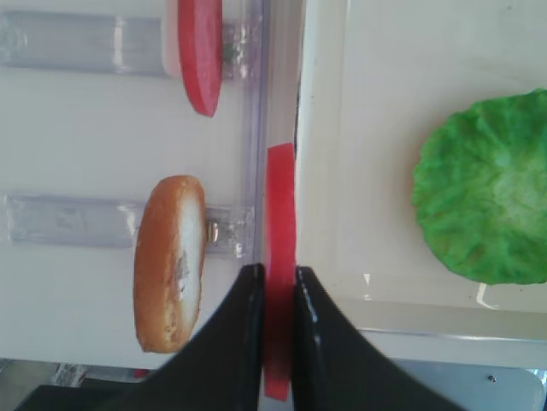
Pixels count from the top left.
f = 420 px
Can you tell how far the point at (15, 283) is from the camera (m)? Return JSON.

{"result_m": 0.293}

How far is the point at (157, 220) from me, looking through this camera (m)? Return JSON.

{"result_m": 0.192}

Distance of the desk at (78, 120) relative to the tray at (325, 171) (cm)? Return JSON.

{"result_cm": 16.2}

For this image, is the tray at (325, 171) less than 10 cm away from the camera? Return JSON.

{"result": false}

